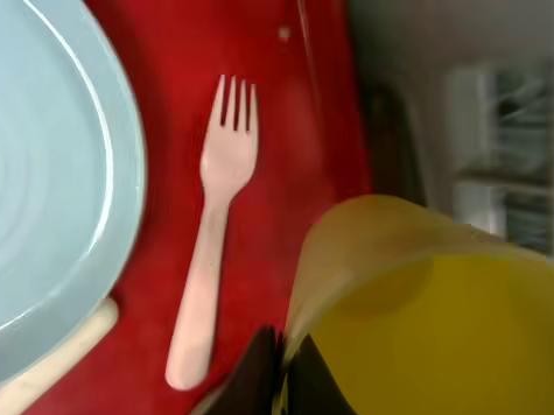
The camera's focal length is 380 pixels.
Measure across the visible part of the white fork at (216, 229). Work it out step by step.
Actual size ≈ 15.2 cm
Edges: (190, 387), (241, 82)
Size in pixels = √((241 − 190)² + (387 − 82)²) = 309 px
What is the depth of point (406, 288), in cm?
13.6
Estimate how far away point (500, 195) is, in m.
0.17
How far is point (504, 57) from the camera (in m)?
0.14
